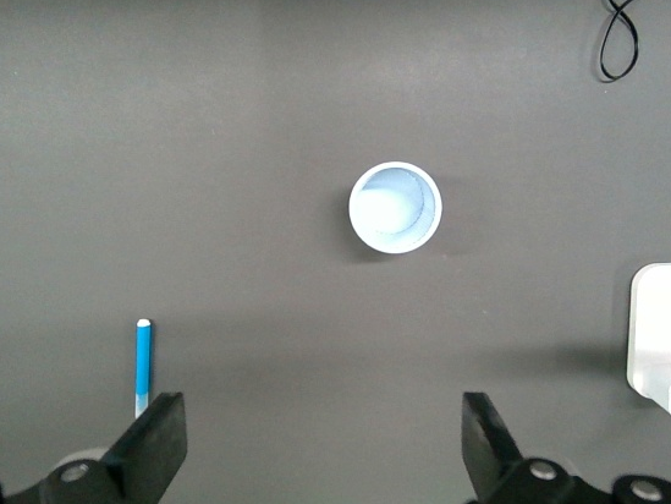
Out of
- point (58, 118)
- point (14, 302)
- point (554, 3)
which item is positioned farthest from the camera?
point (14, 302)

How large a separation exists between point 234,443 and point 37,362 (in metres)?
0.273

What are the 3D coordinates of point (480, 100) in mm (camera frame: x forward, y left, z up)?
(533, -166, 173)

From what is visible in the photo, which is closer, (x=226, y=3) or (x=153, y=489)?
(x=153, y=489)

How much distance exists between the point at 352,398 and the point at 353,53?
41.7cm

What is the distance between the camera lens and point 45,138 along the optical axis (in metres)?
0.563

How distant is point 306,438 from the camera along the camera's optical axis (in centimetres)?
61.5

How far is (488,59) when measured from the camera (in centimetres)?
52.5

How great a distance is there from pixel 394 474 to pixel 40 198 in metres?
0.562

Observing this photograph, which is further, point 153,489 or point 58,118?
point 58,118

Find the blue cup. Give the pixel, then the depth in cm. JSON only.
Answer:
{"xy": [395, 207], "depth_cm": 55.1}

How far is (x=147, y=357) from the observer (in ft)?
1.950

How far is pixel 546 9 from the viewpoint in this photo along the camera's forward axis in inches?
20.19

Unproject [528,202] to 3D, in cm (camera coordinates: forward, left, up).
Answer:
(55.0, -22.8, 5.8)

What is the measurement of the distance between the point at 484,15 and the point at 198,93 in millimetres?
336

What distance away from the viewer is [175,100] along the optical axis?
54.8 centimetres

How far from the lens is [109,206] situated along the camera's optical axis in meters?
0.573

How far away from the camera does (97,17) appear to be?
1.758 ft
